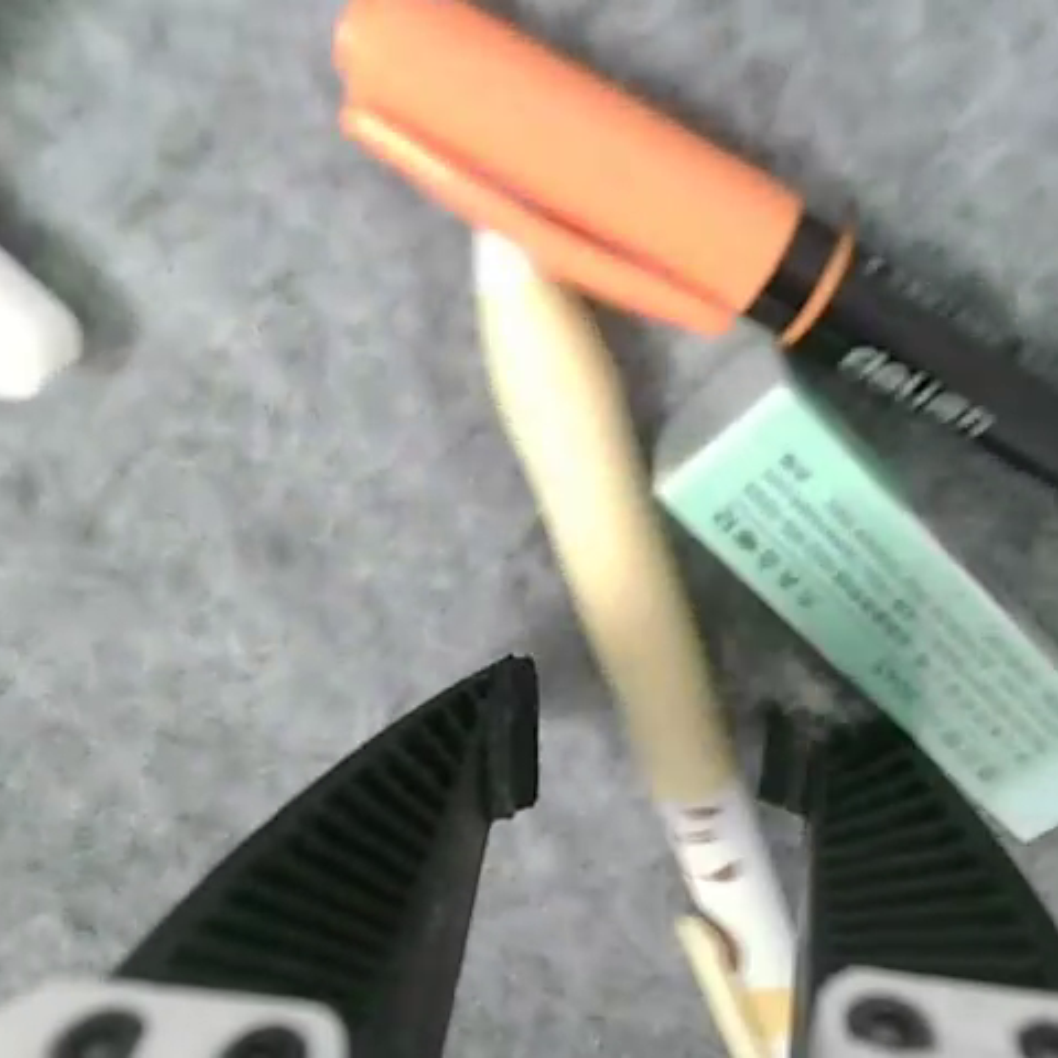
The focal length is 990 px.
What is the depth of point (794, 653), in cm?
12.1
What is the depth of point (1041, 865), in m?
0.13
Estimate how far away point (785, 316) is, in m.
0.09
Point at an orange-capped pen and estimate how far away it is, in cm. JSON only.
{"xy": [574, 166], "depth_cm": 8.6}
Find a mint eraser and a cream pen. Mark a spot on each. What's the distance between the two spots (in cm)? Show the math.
Mint eraser: at (891, 609), depth: about 10.1 cm
Cream pen: at (598, 530), depth: about 10.4 cm
Gap across the image: about 3.1 cm
Depth gap = 10.4 - 10.1 = 0.3 cm
Distance = sqrt(gap across the image^2 + depth gap^2) = sqrt(3.1^2 + 0.3^2) = 3.1 cm
